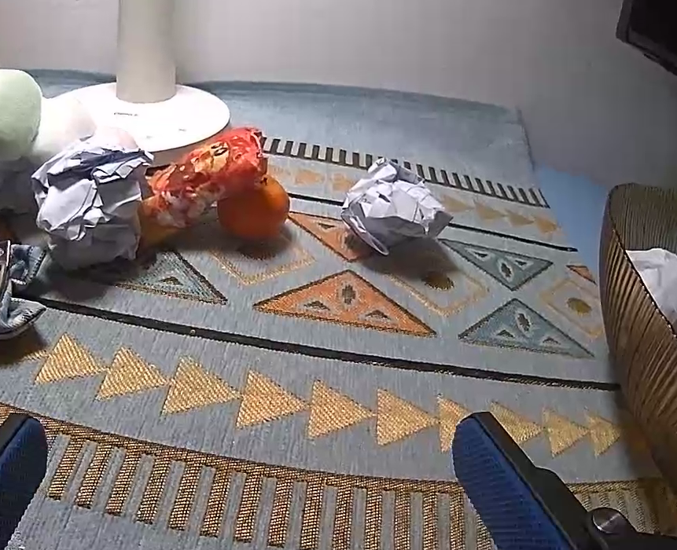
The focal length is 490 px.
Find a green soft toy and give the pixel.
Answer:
(4, 110)

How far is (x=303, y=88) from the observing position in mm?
418

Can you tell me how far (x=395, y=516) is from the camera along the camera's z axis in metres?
0.152

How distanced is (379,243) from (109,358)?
14.6 cm

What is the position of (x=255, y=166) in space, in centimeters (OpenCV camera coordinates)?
(-3.9, -5.1, 22.4)

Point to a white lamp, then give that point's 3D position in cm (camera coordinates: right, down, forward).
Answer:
(156, 51), at (-13.5, -17.6, 32.9)

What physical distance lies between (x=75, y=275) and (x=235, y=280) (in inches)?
3.08

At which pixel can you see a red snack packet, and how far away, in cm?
[207, 185], 22.7 cm

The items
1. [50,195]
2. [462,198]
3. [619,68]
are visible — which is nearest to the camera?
[50,195]

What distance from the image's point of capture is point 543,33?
38.6 centimetres

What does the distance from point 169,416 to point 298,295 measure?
9.0cm

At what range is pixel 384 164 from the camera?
0.274 meters

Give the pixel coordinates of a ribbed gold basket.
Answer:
[667,389]

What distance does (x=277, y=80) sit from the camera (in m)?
0.416

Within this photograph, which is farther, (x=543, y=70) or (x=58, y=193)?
(x=543, y=70)

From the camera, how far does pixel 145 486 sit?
5.46 inches

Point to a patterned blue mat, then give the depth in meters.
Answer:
(242, 350), 0.197 meters

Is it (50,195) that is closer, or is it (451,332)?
(50,195)

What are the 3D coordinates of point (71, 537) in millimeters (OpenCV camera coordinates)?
(-79, 83, 117)

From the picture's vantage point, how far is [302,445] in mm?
168

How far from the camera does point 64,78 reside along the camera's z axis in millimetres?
396

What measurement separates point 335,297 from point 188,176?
94mm
